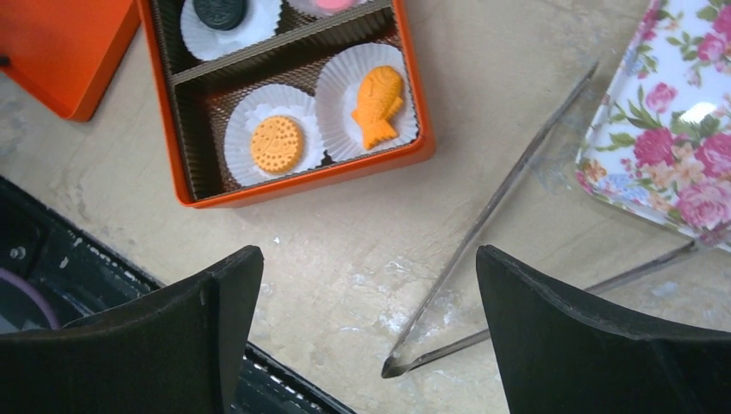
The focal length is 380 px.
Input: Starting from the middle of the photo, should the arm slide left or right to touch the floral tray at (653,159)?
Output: right
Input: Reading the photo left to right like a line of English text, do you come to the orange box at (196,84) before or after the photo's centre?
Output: before
